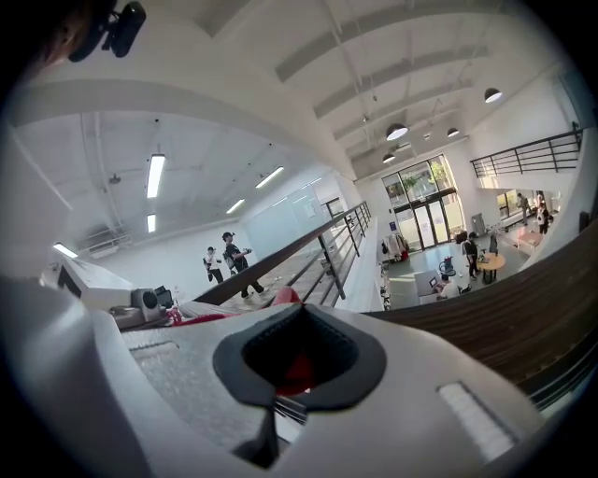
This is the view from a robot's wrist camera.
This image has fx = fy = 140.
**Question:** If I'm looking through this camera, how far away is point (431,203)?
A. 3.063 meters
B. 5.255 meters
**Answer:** B

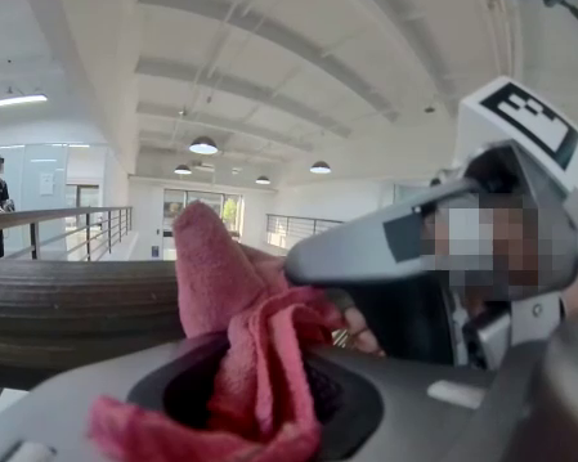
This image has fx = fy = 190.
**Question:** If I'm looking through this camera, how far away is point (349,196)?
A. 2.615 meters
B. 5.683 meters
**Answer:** B

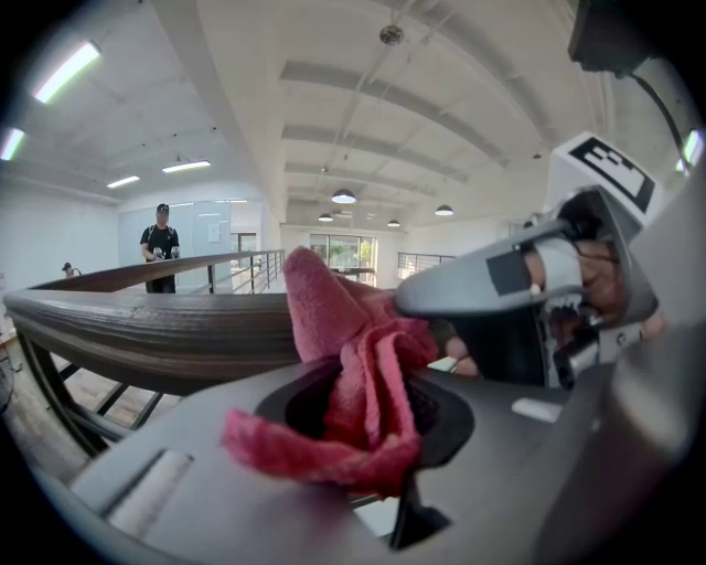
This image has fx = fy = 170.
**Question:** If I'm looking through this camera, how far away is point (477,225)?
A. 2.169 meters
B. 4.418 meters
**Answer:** B

